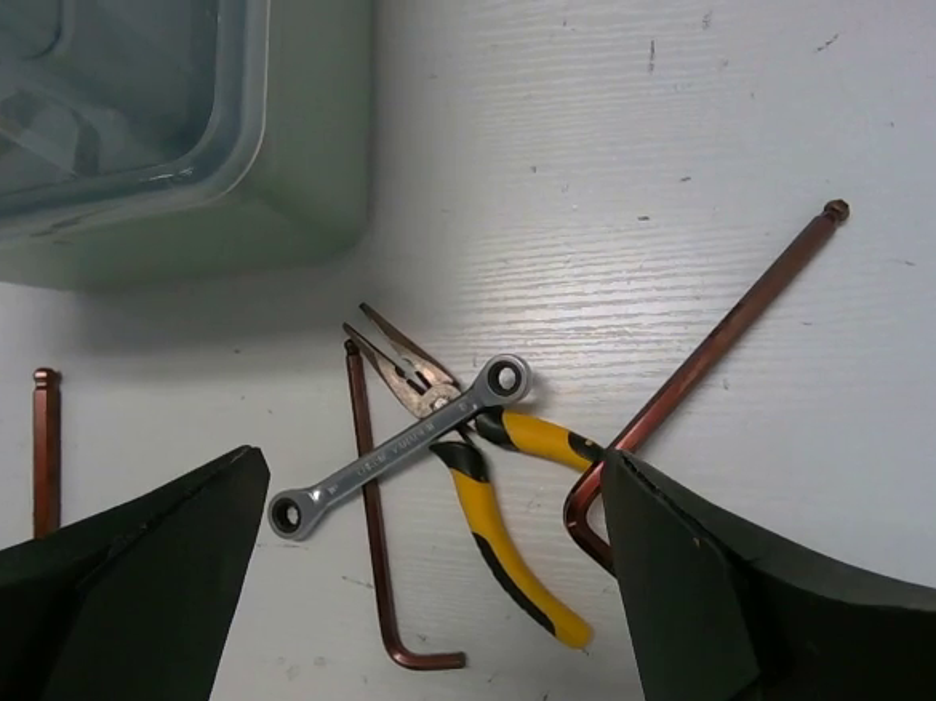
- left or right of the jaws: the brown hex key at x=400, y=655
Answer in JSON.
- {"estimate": "left"}
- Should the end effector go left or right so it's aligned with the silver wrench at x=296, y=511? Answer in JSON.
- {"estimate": "left"}
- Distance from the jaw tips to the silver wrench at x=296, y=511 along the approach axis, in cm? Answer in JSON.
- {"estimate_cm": 5.7}
